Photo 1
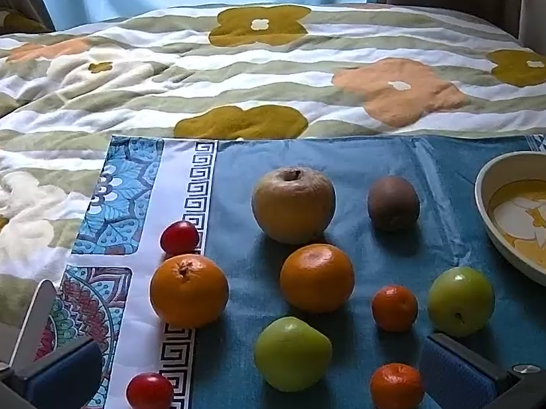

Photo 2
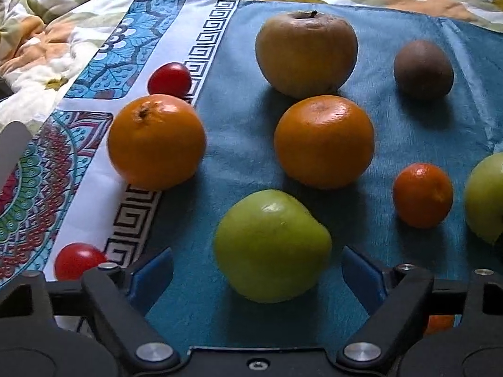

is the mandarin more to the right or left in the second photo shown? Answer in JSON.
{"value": "right"}
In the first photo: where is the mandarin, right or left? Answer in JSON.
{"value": "left"}
